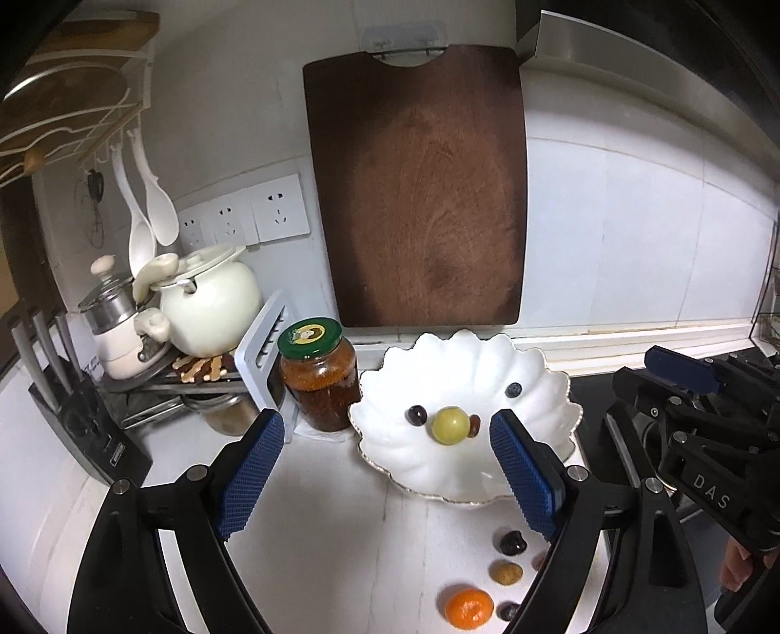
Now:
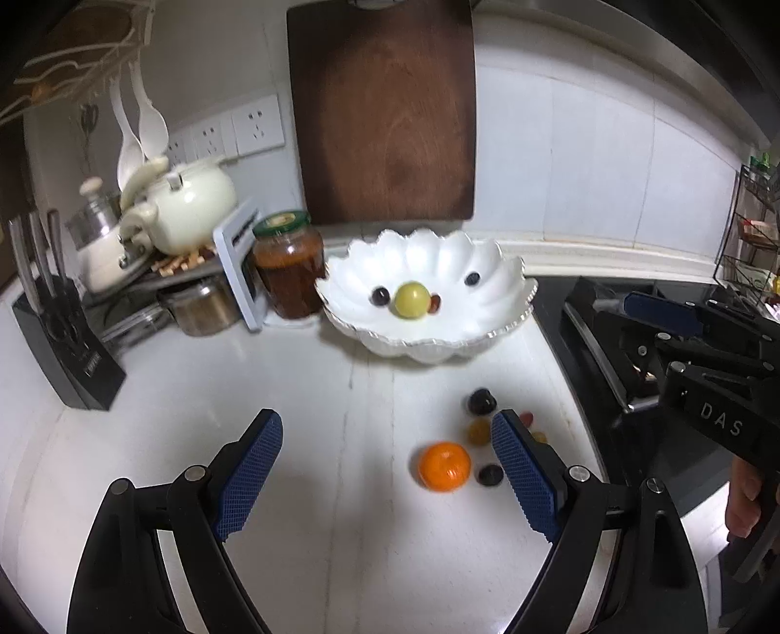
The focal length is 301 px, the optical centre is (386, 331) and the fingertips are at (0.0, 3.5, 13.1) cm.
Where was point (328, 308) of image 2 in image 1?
[361, 436]
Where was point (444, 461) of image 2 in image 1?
[469, 610]
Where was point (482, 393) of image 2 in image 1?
[513, 536]
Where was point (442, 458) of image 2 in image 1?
[468, 607]
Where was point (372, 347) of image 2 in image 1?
[406, 485]
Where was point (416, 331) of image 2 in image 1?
[453, 461]
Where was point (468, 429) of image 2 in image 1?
[495, 569]
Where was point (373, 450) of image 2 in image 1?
[404, 587]
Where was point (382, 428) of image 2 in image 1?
[414, 565]
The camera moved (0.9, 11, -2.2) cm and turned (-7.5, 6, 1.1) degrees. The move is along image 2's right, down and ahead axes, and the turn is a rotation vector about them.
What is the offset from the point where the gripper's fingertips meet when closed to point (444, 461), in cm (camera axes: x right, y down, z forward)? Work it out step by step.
Same point in image 1: (469, 610)
Lens distortion: too large to triangulate
Depth ≈ 22.3 cm
Right of the camera ≈ 4.6 cm
Down from the camera ≈ 10.5 cm
From the fingertips = (right, down, depth) - fingertips = (4.6, 10.5, 22.3) - (0.0, 3.5, 13.1) = (4.6, 7.0, 9.2) cm
Between the fingers? no
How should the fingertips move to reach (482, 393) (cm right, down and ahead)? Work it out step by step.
Same point in image 1: (513, 536)
Lens distortion: too large to triangulate
Depth ≈ 28.5 cm
Right of the camera ≈ 9.6 cm
Down from the camera ≈ 6.2 cm
From the fingertips = (right, down, depth) - fingertips = (9.6, 6.2, 28.5) - (0.0, 3.5, 13.1) = (9.6, 2.7, 15.4) cm
Between the fingers? no
